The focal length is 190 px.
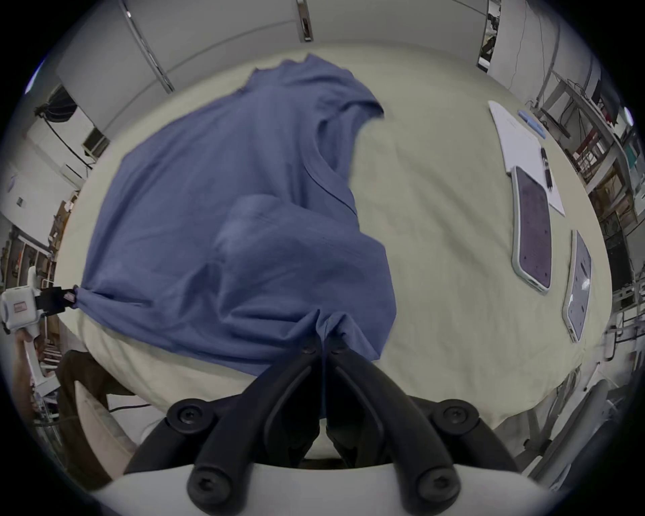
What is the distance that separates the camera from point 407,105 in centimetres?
18.3

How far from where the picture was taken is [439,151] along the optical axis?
15.6 cm

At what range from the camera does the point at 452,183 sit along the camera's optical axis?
0.144 m

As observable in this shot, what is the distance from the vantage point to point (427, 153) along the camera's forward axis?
0.511ft

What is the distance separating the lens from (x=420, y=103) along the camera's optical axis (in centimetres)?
18.5

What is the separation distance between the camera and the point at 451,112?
0.580 ft

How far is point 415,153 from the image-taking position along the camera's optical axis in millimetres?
158

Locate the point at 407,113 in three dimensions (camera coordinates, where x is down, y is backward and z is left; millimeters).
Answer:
(-181, -177, -106)

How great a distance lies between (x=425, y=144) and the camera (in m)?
0.159

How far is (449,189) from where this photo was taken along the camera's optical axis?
0.476ft

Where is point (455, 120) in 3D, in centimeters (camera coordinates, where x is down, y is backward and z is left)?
(-18.6, -17.1, -18.0)
